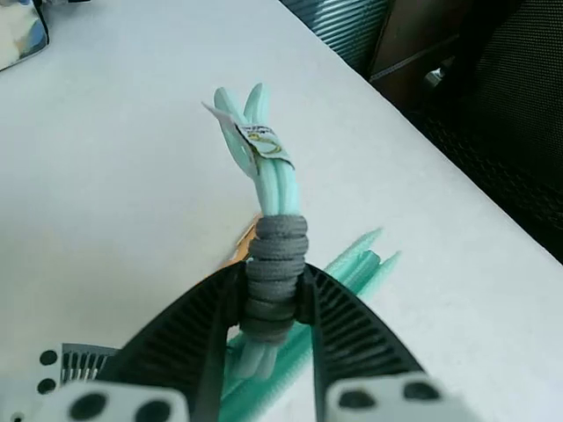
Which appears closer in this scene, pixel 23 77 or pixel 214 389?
pixel 214 389

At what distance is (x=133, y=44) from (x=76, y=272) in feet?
0.91

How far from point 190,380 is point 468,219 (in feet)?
1.38

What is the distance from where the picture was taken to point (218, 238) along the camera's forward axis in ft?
1.22

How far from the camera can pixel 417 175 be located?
0.46 metres

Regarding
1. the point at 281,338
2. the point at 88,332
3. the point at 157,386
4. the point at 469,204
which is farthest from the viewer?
the point at 469,204

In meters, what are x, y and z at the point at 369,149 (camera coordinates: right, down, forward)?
(0.093, -0.071, 0.459)

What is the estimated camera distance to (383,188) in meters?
0.44

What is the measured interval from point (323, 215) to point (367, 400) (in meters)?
0.33

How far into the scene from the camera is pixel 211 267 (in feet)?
1.17

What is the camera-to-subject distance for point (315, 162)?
0.43 m

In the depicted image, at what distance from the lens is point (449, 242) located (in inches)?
16.62

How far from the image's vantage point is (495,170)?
2.121 feet

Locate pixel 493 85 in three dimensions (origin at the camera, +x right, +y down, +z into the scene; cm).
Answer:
(30.9, -19.0, 60.2)

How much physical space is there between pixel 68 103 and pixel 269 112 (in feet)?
0.69

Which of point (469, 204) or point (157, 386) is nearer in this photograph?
point (157, 386)

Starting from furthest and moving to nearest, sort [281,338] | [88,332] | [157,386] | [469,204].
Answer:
[469,204]
[88,332]
[281,338]
[157,386]

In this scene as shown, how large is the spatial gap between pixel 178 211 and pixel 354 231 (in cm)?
17.5

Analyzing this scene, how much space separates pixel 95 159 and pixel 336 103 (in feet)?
0.91

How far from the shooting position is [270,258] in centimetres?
12.9

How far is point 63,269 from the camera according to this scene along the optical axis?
33.0cm

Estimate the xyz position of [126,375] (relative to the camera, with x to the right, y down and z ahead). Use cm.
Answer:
(-3.4, 3.4, 8.3)
